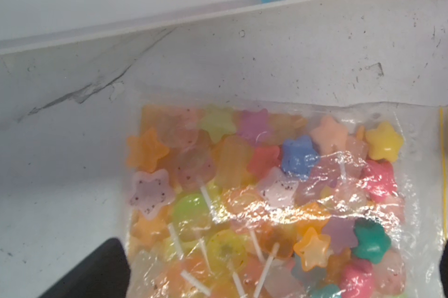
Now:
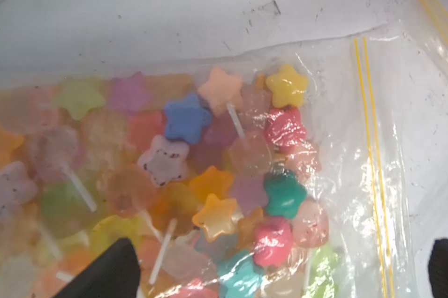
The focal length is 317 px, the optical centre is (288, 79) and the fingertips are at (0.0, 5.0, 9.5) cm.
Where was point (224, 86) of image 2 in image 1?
[332, 132]
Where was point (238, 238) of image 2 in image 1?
[327, 273]
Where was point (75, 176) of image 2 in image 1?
[205, 190]
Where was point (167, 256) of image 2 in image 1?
[269, 276]
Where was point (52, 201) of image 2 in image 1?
[182, 208]
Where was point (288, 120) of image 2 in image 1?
[381, 172]
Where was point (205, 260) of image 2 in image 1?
[301, 287]
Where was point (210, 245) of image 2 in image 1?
[305, 274]
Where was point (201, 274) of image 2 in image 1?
out of view
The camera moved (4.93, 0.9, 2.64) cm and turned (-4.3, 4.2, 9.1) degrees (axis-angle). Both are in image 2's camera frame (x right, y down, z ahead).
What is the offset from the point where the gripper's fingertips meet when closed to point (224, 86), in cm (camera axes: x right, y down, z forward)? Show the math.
Same point in image 1: (332, 132)
Lens distortion: small
Without the rotation = (332, 132) rotated by (4.3, -4.2, -9.1) degrees = (314, 102)
Shift in x = 314 - 224 = 90 px
Pixels from centre = 314 - 288 = 26 px
Depth = (focal length * move right - pixels from centre * move ahead) / shift = (317 * 4.93 - 26 * 2.64) / 90 = (1562.81 - 68.64) / 90 = 1494.17 / 90 = 16.6 cm
Right of the camera = (x - centre x) * depth / focal length = (224 - 288) * 16.6 / 317 = -3.4 cm
Down from the camera = (y - centre y) * depth / focal length = (86 - 79) * 16.6 / 317 = 0.4 cm
From the fingertips = (right, down, depth) - fingertips = (-3.4, 0.4, 16.6) - (0.0, 5.0, 9.5) = (-3.4, -4.6, 7.1) cm
Would the fingertips close on that exact spot? no
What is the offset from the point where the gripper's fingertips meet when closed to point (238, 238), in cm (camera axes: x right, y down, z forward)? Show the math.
Same point in image 1: (327, 273)
Lens distortion: small
Without the rotation = (327, 273) rotated by (4.3, -4.2, -9.1) degrees = (329, 234)
Shift in x = 329 - 238 = 91 px
Pixels from centre = 329 - 288 = 41 px
Depth = (focal length * move right - pixels from centre * move ahead) / shift = (317 * 4.93 - 41 * 2.64) / 91 = (1562.81 - 108.24) / 91 = 1454.57 / 91 = 16.0 cm
Right of the camera: about -2.5 cm
Down from the camera: about 7.5 cm
From the fingertips = (right, down, depth) - fingertips = (-2.5, 7.5, 16.0) - (0.0, 5.0, 9.5) = (-2.5, 2.5, 6.5) cm
Would the fingertips close on that exact spot? no
